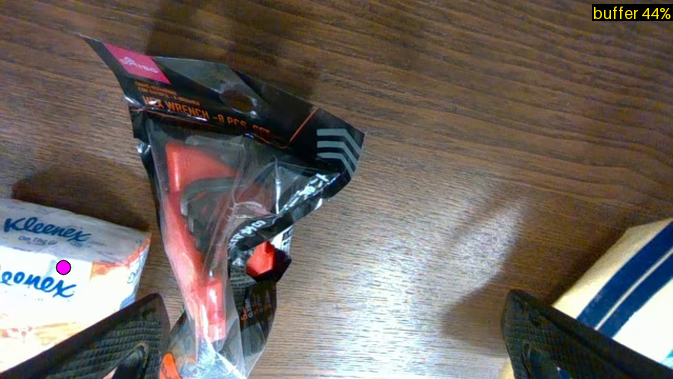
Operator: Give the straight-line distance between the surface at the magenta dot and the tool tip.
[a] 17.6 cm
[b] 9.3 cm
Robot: b
